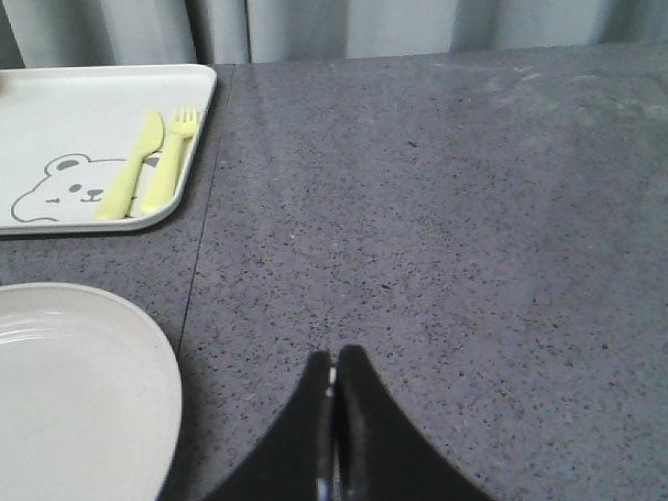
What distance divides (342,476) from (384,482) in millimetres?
27

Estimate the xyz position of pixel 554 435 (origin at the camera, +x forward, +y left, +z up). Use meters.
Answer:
(0.266, -0.106, -0.089)

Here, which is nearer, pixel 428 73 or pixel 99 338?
pixel 99 338

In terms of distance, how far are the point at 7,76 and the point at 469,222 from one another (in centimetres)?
49.9

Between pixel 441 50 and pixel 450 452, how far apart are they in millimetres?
496

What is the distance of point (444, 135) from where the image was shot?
18.81 inches

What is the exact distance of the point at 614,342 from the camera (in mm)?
306

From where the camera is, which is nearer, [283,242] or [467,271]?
[467,271]

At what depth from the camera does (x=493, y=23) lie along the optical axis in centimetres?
63.3

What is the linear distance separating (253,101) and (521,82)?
27.1 cm

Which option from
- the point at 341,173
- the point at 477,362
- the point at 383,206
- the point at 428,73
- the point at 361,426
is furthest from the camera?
the point at 428,73

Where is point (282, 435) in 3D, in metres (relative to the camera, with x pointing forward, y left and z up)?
(0.081, 0.008, -0.027)

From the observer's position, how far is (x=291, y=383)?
0.29 m

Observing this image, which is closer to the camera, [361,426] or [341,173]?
[361,426]

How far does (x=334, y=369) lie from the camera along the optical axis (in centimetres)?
10.4

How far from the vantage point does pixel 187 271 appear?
357mm

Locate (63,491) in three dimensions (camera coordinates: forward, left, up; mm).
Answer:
(251, 123, -110)

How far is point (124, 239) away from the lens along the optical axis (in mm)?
382

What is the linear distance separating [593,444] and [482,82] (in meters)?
0.40

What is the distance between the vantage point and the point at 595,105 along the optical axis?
51.3 cm

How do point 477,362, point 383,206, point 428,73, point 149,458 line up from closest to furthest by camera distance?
1. point 149,458
2. point 477,362
3. point 383,206
4. point 428,73

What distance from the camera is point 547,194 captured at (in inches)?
16.18

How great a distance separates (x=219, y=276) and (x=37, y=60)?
417 mm
